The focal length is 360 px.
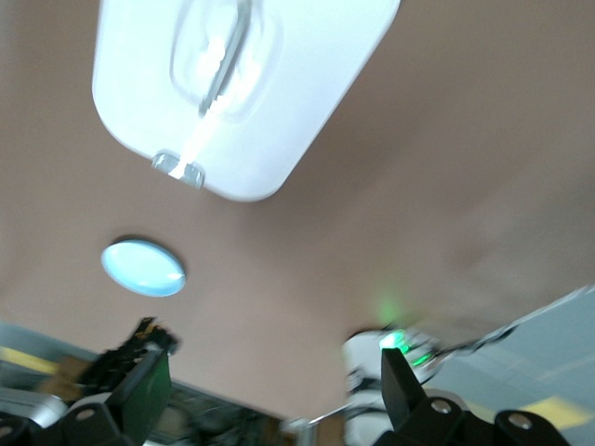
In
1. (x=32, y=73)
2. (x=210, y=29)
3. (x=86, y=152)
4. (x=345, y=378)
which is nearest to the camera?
(x=210, y=29)

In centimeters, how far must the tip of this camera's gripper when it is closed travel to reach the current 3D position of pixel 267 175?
32.2

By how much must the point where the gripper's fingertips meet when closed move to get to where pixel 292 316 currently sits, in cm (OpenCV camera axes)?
(-0.7, 17.0, 73.5)

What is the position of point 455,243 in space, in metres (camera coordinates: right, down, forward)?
(0.292, 0.037, 0.675)

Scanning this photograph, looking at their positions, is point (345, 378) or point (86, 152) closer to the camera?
point (86, 152)

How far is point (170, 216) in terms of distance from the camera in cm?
71.7

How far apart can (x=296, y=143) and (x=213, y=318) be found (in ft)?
2.18

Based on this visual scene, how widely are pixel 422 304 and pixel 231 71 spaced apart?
2.123 feet

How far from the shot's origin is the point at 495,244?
26.17 inches

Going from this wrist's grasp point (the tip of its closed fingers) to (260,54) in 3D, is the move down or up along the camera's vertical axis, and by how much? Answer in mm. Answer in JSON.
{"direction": "up", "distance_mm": 234}

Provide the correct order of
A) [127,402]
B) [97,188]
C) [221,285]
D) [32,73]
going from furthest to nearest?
1. [221,285]
2. [97,188]
3. [32,73]
4. [127,402]

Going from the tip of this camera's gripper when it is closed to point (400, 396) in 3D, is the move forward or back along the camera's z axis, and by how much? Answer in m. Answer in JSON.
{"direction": "back", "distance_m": 0.044}

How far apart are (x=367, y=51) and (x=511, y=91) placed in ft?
0.84

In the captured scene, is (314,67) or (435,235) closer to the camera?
(314,67)

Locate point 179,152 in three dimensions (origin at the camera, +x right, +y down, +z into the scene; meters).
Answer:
(-0.148, -0.088, 0.442)

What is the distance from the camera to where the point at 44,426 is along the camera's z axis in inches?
21.78

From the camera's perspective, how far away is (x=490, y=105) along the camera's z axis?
1.639ft

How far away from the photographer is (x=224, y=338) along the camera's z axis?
101.6cm

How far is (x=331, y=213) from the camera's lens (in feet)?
2.17

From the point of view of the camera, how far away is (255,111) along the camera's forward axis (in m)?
0.41

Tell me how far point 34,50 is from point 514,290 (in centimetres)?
94.6

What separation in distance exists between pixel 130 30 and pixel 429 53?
35.9cm

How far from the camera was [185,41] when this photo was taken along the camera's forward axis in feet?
1.21

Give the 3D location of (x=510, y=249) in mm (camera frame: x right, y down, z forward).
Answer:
(395, 47, 667)

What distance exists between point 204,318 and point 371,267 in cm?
48.2

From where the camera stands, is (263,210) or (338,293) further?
(338,293)

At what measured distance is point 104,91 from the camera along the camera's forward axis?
0.41 metres
